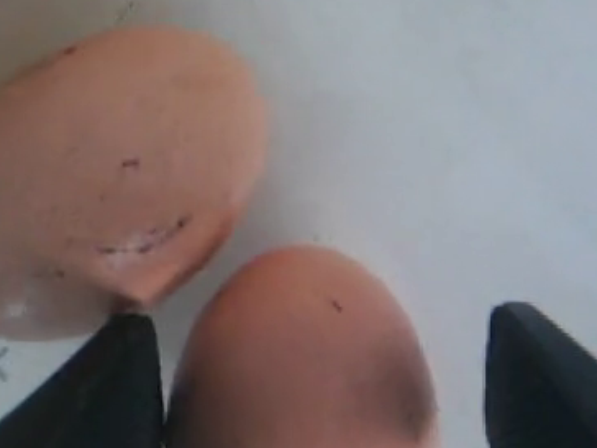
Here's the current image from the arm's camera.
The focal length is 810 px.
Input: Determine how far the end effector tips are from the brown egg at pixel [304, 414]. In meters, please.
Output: 0.012
